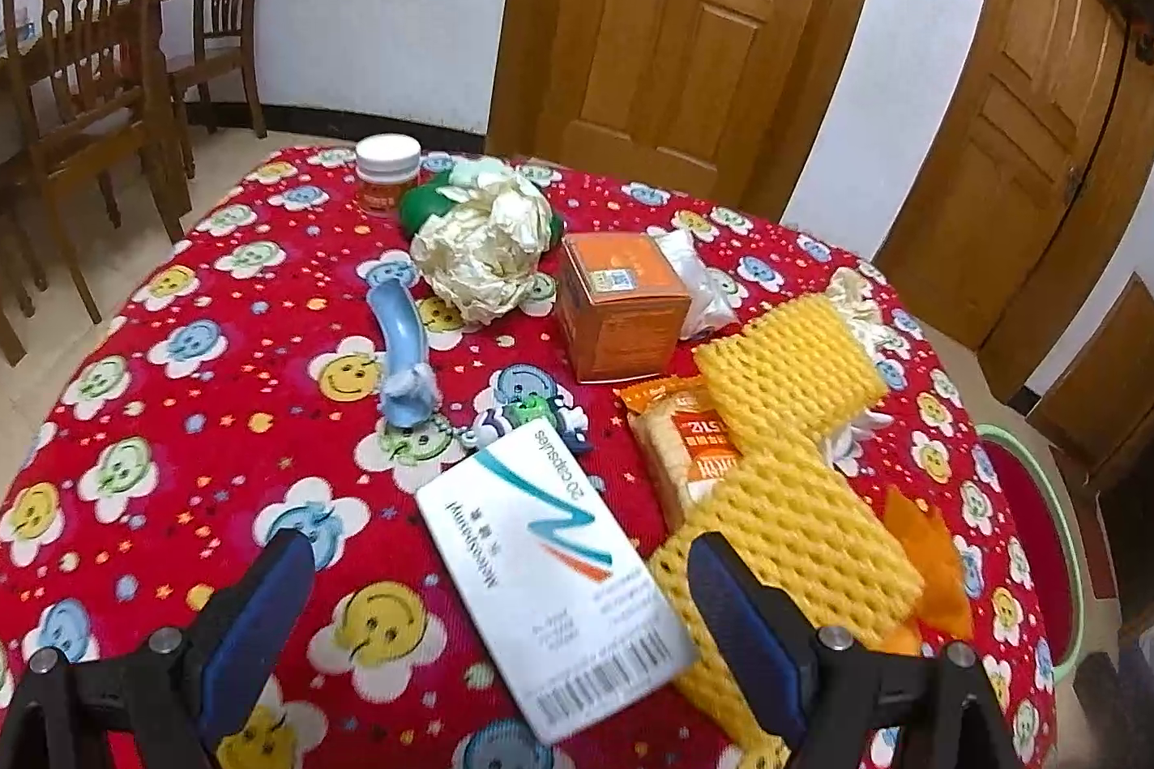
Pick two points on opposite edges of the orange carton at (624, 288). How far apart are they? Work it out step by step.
True size ≈ 6.5 cm
Edges: (624, 232), (624, 380)
Size in the image = 380 - 232 = 148 px
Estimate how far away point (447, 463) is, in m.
0.179
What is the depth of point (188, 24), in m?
1.324
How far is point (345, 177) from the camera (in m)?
0.322
